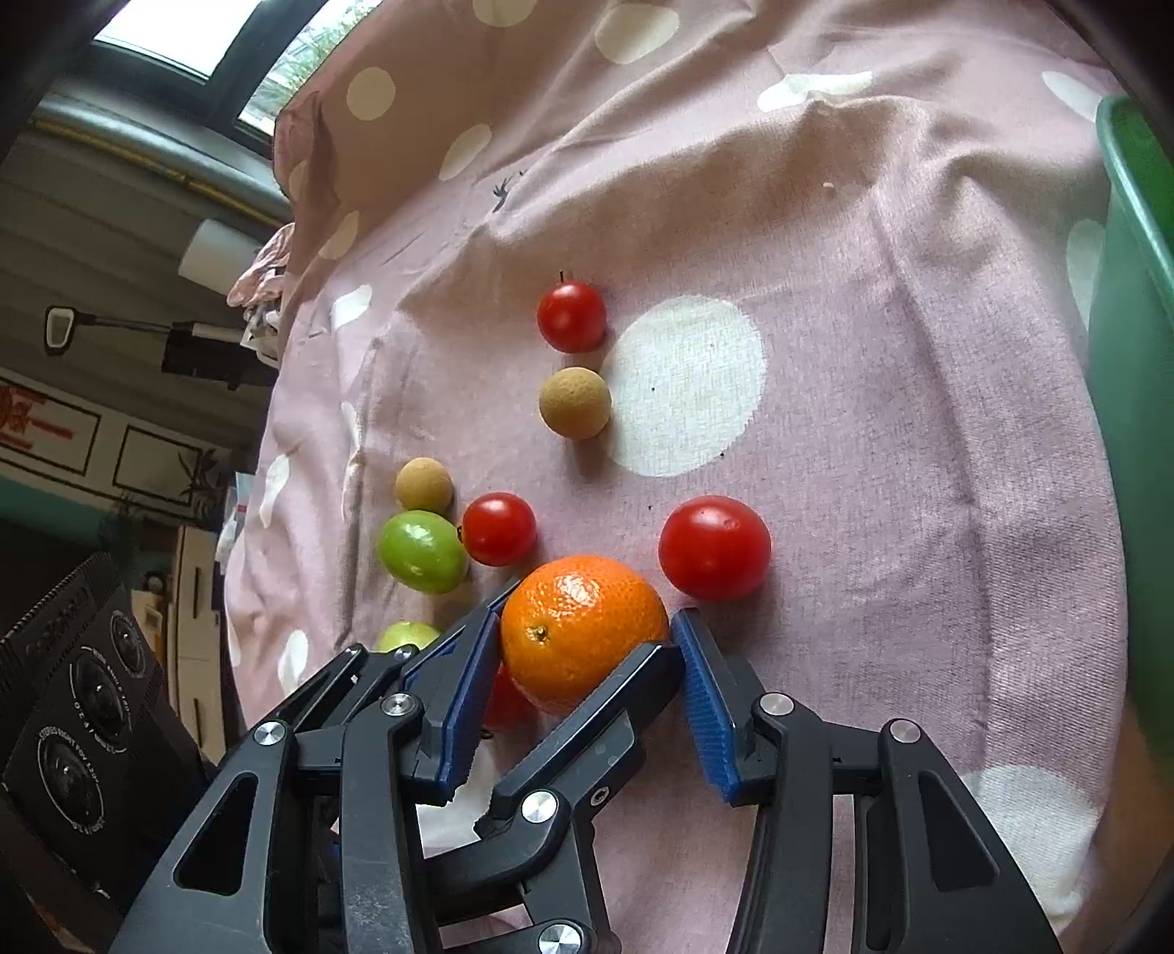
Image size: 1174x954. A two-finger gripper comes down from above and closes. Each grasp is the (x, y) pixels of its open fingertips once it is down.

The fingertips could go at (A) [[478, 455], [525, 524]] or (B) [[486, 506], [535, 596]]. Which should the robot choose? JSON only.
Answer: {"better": "B", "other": "finger_hits_object"}

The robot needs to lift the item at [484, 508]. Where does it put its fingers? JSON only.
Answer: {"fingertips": [[502, 597], [535, 473]]}

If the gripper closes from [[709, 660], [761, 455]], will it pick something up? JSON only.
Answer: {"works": true}

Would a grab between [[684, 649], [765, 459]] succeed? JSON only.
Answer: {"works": true}

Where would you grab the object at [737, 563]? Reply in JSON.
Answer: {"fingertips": [[688, 636], [759, 471]]}

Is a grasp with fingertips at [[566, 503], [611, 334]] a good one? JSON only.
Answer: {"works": false, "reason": "blocked"}

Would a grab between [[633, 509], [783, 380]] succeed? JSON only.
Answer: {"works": false, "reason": "misses"}

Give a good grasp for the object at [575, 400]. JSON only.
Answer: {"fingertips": [[532, 464], [652, 357]]}

